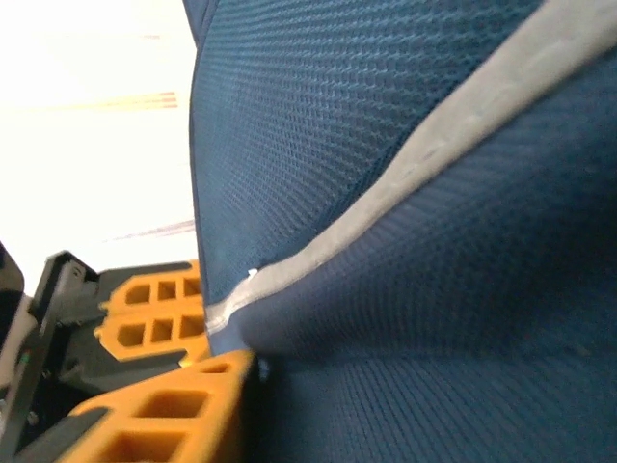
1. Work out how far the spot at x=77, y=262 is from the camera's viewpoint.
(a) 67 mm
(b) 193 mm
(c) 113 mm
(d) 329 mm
(b) 193 mm
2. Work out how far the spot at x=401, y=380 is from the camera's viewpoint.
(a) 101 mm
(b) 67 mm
(b) 67 mm
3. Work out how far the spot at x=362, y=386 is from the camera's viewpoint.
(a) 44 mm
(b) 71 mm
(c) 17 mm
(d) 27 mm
(b) 71 mm
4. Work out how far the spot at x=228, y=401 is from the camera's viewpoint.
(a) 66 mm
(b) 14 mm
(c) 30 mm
(a) 66 mm
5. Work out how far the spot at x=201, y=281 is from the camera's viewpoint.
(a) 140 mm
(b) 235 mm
(a) 140 mm
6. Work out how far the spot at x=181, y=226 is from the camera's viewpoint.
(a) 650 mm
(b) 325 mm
(a) 650 mm
